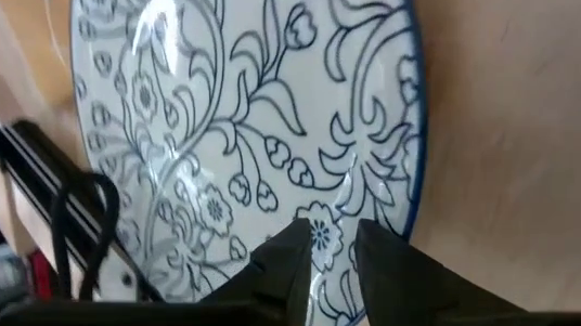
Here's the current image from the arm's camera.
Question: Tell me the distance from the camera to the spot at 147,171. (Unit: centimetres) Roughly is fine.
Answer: Approximately 21 cm.

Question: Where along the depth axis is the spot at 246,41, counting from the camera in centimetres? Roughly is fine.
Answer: Approximately 14 cm.

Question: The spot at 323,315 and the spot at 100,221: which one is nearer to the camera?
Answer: The spot at 323,315.

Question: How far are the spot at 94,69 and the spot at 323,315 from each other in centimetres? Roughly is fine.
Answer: Approximately 18 cm.

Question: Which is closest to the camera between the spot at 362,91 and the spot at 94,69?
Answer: The spot at 362,91.

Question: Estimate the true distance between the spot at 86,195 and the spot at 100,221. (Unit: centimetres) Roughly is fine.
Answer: Approximately 2 cm.

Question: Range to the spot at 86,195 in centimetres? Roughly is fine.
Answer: Approximately 24 cm.

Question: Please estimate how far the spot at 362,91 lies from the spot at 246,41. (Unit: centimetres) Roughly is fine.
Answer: Approximately 5 cm.

